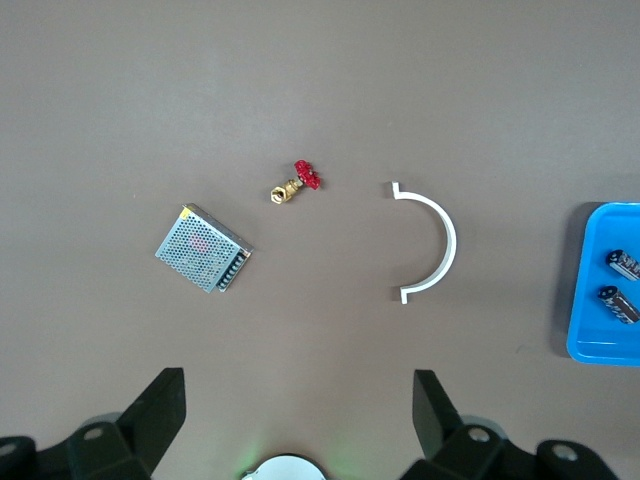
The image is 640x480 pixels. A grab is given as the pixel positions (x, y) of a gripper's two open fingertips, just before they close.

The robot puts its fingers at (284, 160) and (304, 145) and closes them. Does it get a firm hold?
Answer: No

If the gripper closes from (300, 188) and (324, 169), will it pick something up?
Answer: Yes

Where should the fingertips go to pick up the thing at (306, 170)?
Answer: [[298, 181], [319, 167]]

